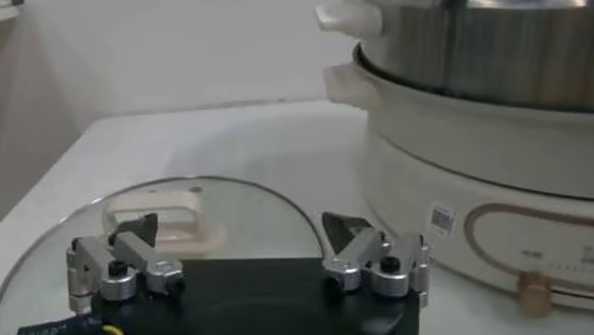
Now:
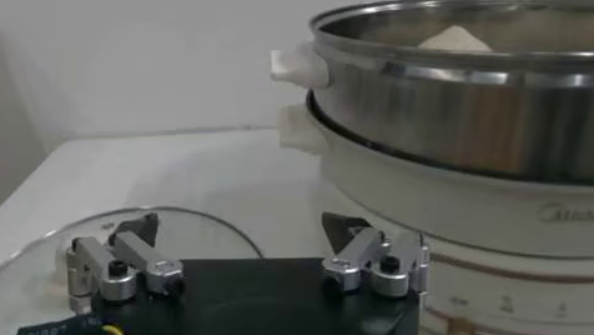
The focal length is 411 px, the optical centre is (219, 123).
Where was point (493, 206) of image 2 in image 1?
[571, 146]
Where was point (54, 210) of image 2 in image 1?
[93, 181]
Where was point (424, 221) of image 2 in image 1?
[489, 169]
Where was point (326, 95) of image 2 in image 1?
[378, 44]
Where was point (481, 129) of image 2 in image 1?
[559, 59]
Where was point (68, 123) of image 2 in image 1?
[101, 100]
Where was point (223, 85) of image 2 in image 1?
[257, 56]
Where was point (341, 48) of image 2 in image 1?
out of view
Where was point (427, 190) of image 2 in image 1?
[493, 134]
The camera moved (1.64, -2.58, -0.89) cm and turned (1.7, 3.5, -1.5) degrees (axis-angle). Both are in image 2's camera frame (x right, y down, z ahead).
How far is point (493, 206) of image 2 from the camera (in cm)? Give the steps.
Match in image 1: (571, 146)
Lens distortion: small
Without the rotation = (571, 146) rotated by (-1.7, -3.5, 1.5) degrees = (530, 165)
Shift in y = 165 - 206 = -41 px
Pixels from centre = 165 - 123 = 42 px
Depth = (focal length * move down - pixels from centre * move ahead) / shift = (411 * (-2.58) - 42 * (-0.89)) / (-41) = (-1060.38 - (-37.38)) / (-41) = -1023 / (-41) = 25.0 cm
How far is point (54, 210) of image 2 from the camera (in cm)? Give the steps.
Match in image 1: (93, 181)
Lens distortion: small
Without the rotation = (93, 181) rotated by (-1.7, -3.5, 1.5) degrees = (63, 191)
Shift in y = 191 - 210 = -19 px
Pixels from centre = 191 - 123 = 68 px
Depth = (focal length * move down - pixels from centre * move ahead) / shift = (411 * (-2.58) - 68 * (-0.89)) / (-19) = (-1060.38 - (-60.52)) / (-19) = -999.86 / (-19) = 52.6 cm
